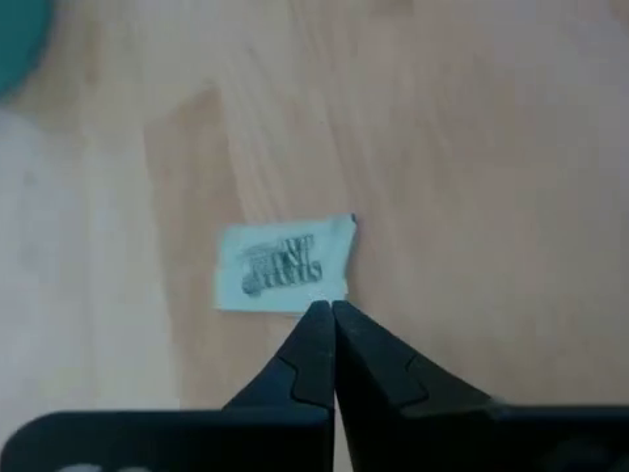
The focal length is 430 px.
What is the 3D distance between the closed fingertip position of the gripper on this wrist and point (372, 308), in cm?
3.5

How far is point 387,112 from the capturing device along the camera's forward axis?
15.6 cm

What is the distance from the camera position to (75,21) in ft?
0.92

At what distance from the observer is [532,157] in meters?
0.13

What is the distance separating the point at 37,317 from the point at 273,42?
0.19m

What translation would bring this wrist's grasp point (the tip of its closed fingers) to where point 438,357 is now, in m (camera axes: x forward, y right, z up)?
(0.019, 0.034, -0.016)

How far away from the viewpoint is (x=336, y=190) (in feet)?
0.52

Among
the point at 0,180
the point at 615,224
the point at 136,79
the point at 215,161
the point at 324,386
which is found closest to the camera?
the point at 324,386

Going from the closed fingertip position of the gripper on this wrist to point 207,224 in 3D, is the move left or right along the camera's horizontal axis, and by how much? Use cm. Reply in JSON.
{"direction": "left", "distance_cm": 5.0}

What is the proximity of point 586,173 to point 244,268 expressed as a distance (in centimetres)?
11.7

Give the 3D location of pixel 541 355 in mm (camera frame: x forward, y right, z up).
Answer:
(117, 61, -32)

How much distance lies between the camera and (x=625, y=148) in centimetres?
12.0

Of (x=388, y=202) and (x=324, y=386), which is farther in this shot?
(x=388, y=202)

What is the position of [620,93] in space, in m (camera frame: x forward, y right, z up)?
(0.124, 0.086, 0.040)

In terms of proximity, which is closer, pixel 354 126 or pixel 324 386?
pixel 324 386

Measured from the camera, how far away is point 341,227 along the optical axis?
151 millimetres

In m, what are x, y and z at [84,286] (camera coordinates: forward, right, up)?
(0.210, -0.119, -0.026)

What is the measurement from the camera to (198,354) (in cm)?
16.8

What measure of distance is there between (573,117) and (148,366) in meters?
0.18

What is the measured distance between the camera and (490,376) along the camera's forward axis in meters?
0.12

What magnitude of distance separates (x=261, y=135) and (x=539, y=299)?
0.12 meters

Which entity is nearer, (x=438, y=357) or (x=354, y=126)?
(x=438, y=357)

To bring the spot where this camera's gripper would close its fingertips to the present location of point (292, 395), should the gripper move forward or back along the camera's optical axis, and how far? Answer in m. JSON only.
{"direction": "back", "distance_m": 0.050}

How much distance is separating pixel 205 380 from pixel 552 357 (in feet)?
0.39

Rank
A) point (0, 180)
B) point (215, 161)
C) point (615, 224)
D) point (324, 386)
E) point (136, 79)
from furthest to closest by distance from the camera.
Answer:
point (0, 180), point (136, 79), point (215, 161), point (615, 224), point (324, 386)

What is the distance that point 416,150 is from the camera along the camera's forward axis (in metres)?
0.15

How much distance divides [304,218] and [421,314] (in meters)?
0.06
